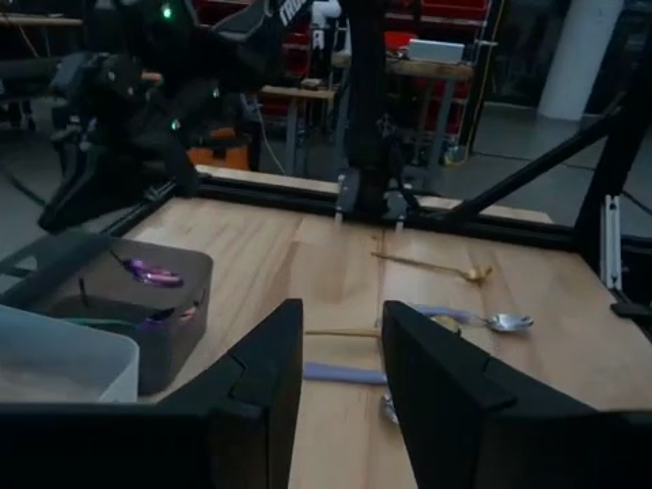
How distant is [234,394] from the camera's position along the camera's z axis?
0.061 meters

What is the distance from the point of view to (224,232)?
0.700 meters

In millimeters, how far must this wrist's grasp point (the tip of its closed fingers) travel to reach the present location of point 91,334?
293

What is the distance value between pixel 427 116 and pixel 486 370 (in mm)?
3788

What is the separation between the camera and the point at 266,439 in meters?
0.060

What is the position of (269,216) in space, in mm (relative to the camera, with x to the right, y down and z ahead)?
(-101, -49, 776)

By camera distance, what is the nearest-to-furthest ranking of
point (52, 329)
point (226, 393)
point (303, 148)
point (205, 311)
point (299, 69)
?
point (226, 393) → point (52, 329) → point (205, 311) → point (299, 69) → point (303, 148)

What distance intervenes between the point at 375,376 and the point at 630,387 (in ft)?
0.920

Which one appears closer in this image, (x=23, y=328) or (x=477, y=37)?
(x=23, y=328)

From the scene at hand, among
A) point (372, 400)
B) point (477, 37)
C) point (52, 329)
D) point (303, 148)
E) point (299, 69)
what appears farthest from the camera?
point (477, 37)

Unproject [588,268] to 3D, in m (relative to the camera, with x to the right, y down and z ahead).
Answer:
(0.427, 0.039, 0.731)

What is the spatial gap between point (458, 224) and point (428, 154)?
9.924 ft

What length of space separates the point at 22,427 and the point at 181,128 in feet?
1.254

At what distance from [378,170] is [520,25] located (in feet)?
18.579

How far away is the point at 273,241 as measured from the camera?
689mm

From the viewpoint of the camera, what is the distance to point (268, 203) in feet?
2.666

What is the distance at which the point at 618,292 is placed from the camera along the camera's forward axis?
667mm

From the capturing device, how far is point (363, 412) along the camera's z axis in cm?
40.1

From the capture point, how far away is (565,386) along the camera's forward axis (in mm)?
466

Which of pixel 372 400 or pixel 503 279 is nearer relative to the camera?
pixel 372 400

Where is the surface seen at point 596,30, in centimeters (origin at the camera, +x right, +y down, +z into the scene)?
(310.7, -245.8, 516.9)

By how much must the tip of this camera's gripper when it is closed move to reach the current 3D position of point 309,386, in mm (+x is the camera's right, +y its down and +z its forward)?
(-22, 116, 311)

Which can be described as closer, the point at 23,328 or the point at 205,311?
the point at 23,328

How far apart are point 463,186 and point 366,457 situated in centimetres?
345.0

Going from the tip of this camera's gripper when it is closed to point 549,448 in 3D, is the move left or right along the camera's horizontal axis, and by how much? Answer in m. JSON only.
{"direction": "right", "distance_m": 0.018}

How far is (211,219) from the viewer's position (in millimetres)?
738

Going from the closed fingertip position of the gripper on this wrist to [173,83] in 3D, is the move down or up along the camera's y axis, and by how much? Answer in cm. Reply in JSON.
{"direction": "up", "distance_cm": 16.6}
